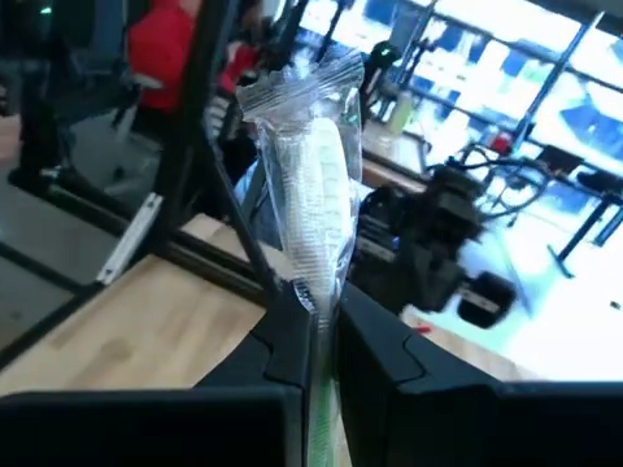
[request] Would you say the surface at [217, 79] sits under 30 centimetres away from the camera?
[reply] no
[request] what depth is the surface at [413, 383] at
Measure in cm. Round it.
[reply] 6 centimetres
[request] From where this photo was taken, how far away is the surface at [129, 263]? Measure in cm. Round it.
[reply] 63 centimetres
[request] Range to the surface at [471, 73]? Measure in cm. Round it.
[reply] 386 centimetres
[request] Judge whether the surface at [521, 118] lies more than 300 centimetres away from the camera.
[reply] yes
